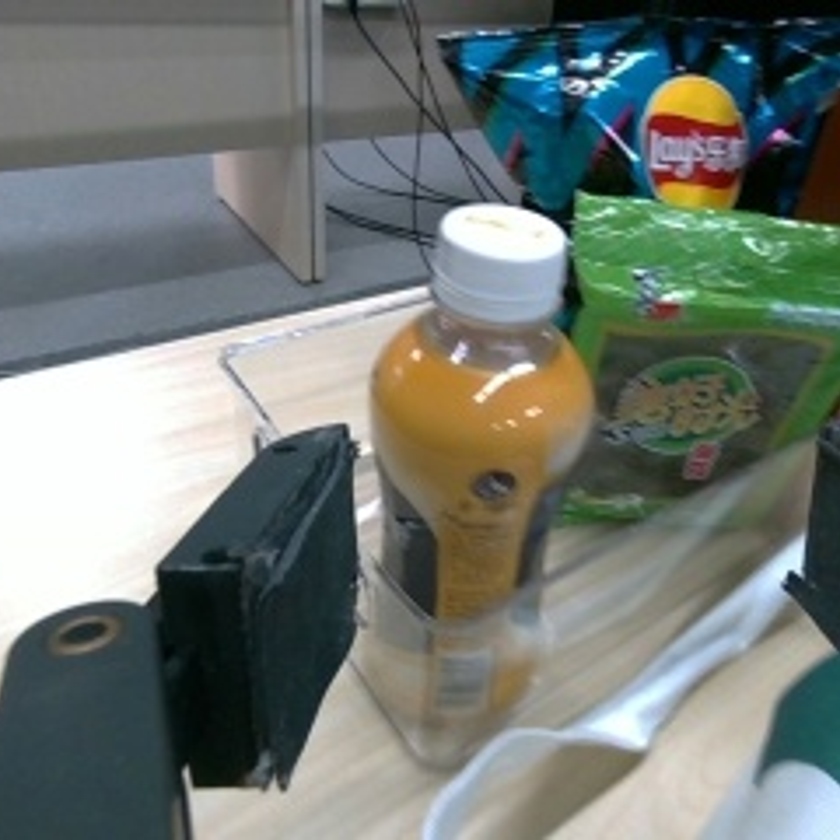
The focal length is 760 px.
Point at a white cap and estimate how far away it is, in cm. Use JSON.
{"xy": [502, 246], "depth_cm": 17.1}
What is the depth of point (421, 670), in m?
0.216
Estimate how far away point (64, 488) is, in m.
0.321
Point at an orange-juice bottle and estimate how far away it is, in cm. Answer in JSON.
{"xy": [481, 390], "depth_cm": 18.1}
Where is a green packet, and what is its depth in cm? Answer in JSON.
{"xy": [740, 299], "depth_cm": 25.0}
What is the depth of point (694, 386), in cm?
28.0
